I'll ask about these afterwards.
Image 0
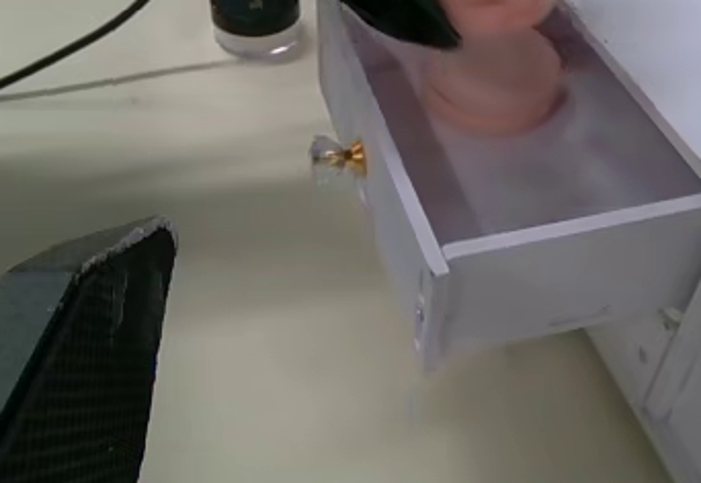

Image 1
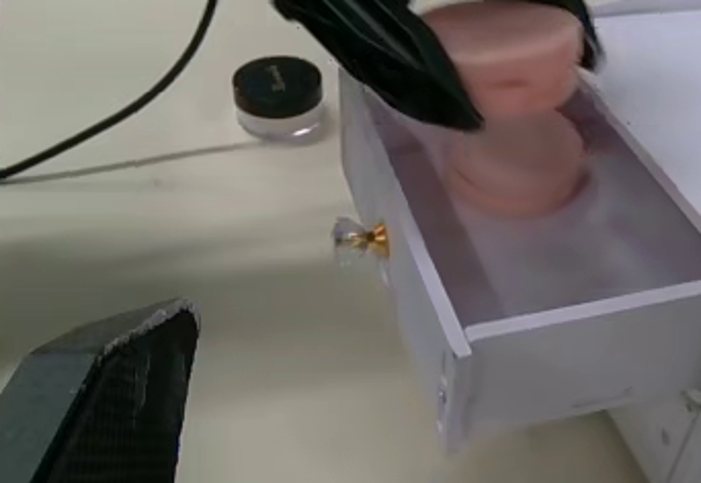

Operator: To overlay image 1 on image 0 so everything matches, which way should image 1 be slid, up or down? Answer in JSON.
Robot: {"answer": "up"}
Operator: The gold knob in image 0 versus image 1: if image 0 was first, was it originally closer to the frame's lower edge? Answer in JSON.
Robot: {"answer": "no"}
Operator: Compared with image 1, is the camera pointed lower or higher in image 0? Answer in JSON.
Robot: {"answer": "lower"}
